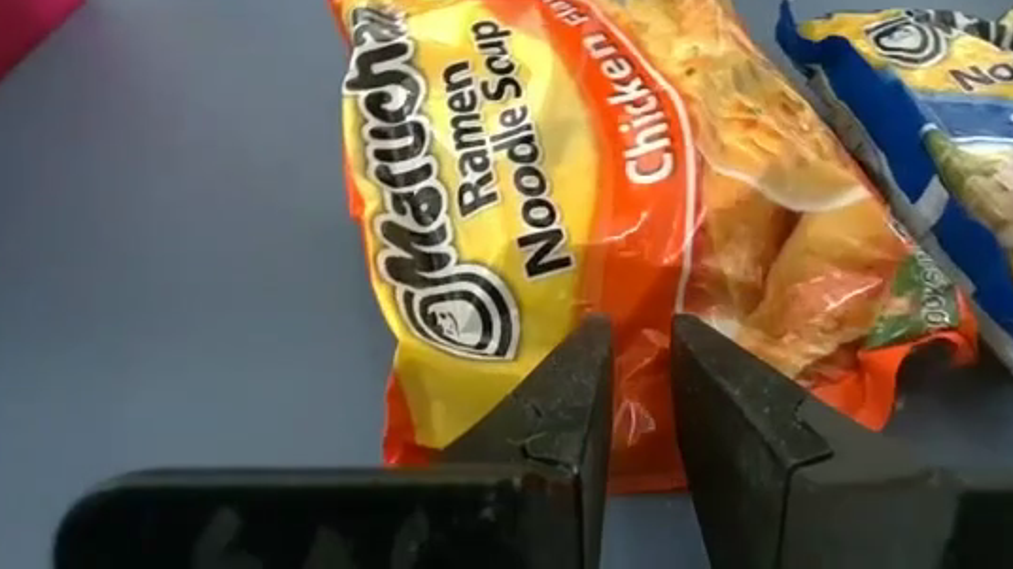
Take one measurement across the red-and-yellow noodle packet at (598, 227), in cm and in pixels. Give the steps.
Physical size: about 9.1 cm
Opposite edges: (366, 257), (873, 192)
Size in the image = sqrt((873 - 366)^2 + (257 - 192)^2) = 511 px
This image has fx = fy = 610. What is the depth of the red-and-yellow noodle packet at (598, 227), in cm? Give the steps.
Depth = focal length * physical size / size in the image = 610 * 9.1 / 511 = 10.9 cm
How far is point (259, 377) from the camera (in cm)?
11.9
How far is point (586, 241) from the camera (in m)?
0.102
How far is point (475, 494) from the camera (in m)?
0.035
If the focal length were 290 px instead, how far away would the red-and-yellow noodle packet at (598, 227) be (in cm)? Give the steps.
Depth = focal length * physical size / size in the image = 290 * 9.1 / 511 = 5.2 cm
